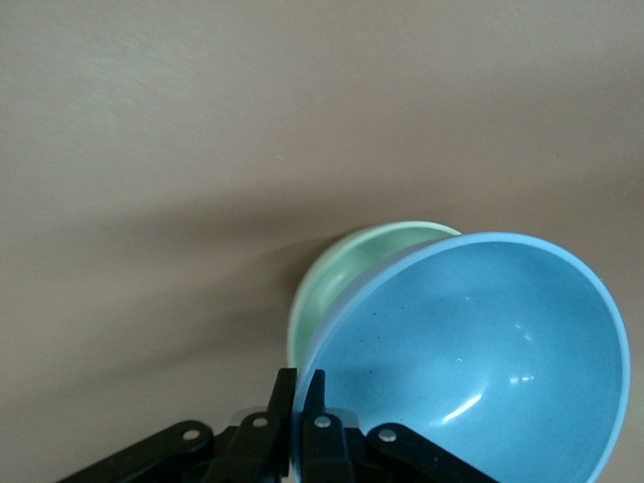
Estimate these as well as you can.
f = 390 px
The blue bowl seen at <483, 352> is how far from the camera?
17.0 cm
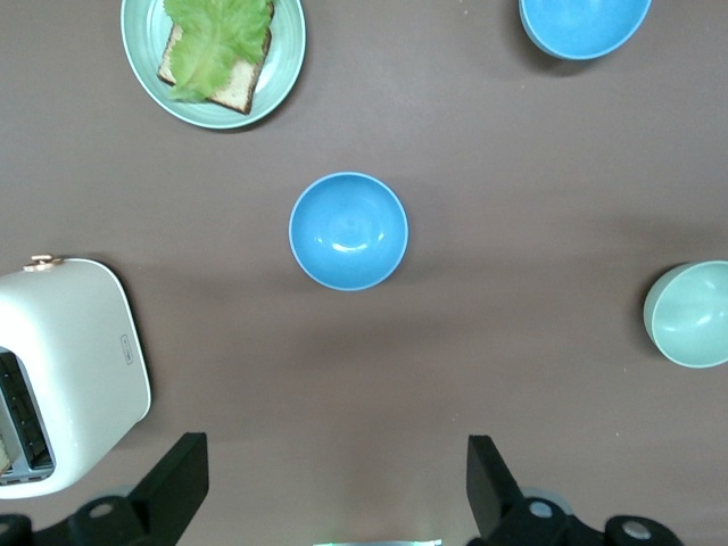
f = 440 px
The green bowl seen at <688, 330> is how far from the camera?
57.5 cm
